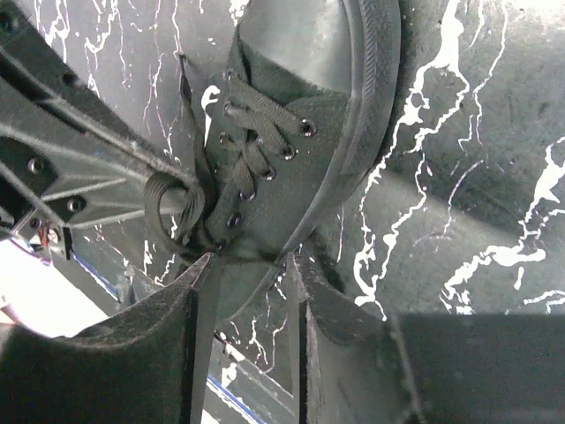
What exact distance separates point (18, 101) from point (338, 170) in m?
0.145

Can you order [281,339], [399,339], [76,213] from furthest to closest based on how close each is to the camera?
[281,339]
[76,213]
[399,339]

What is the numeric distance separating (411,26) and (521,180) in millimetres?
84

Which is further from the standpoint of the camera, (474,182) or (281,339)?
(281,339)

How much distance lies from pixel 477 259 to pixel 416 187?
1.81 inches

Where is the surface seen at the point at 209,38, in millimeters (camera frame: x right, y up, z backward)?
(-47, 110, -243)

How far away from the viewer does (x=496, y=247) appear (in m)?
0.184

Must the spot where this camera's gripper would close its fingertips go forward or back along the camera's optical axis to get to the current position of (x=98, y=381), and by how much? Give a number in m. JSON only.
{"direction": "back", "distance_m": 0.100}

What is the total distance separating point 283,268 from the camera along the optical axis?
271 millimetres

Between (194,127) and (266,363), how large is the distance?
20.0cm

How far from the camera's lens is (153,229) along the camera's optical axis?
0.186 metres

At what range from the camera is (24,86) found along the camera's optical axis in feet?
0.551

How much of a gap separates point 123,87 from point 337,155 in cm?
21.7

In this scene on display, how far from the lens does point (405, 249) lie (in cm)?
21.2

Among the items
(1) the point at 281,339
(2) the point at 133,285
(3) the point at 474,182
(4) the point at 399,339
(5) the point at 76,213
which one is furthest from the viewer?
(2) the point at 133,285

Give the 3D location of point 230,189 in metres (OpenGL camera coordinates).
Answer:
(-0.026, 0.011, -0.194)

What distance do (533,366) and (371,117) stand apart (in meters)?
0.149

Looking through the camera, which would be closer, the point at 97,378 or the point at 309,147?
the point at 97,378

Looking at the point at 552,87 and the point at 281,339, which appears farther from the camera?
the point at 281,339

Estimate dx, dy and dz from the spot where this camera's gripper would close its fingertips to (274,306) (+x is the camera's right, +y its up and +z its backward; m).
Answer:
(0.006, -0.052, -0.142)

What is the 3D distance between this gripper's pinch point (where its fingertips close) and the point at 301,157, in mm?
63

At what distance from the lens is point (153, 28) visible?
0.880 feet

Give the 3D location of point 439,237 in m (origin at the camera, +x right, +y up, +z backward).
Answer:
(0.080, -0.013, -0.199)

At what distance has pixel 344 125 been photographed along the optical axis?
171 millimetres

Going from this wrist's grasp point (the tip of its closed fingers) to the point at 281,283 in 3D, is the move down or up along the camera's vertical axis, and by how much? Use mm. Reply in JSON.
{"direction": "down", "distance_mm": 33}

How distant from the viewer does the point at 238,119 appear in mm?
186

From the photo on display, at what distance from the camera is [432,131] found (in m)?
0.184
